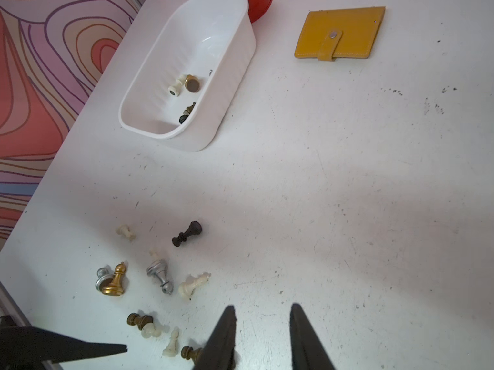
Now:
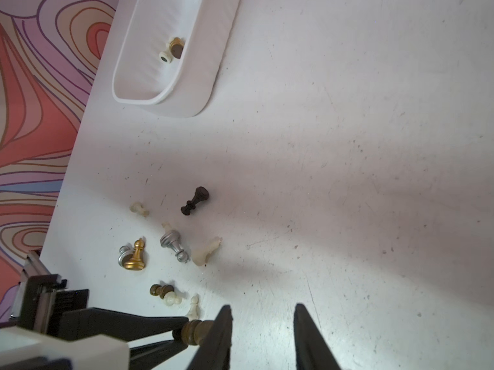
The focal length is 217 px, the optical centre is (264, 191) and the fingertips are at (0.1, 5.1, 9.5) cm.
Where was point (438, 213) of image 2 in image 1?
[402, 279]
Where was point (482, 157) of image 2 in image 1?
[435, 238]
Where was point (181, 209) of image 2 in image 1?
[172, 239]
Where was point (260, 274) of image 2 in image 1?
[245, 314]
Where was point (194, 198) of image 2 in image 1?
[187, 231]
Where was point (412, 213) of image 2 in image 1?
[381, 276]
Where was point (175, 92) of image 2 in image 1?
[184, 132]
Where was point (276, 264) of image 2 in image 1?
[261, 306]
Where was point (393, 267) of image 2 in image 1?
[363, 322]
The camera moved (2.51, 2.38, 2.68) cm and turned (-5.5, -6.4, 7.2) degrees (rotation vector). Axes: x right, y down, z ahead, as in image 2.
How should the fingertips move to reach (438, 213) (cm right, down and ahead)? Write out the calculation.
In image 1: (402, 279)
Lens distortion: small, but non-square pixels can throw off triangulation
Depth by eye ≈ 16.6 cm
Right of the camera = (x − centre x) × depth / focal length = (438 − 264) × 16.6 / 217 = 13.3 cm
Down from the camera = (y − centre y) × depth / focal length = (213 − 191) × 16.6 / 217 = 1.7 cm
From the fingertips = (right, down, depth) − fingertips = (13.3, 1.7, 16.6) − (0.1, 5.1, 9.5) = (13.2, -3.4, 7.1) cm
Is that point where the fingertips would close? no
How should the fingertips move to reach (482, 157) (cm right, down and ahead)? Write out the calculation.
In image 1: (435, 238)
Lens distortion: small, but non-square pixels can throw off triangulation
Depth by eye ≈ 16.0 cm
Right of the camera ≈ 16.2 cm
Down from the camera ≈ -2.4 cm
From the fingertips = (right, down, depth) − fingertips = (16.2, -2.4, 16.0) − (0.1, 5.1, 9.5) = (16.1, -7.5, 6.5) cm
Is that point where the fingertips would close? no
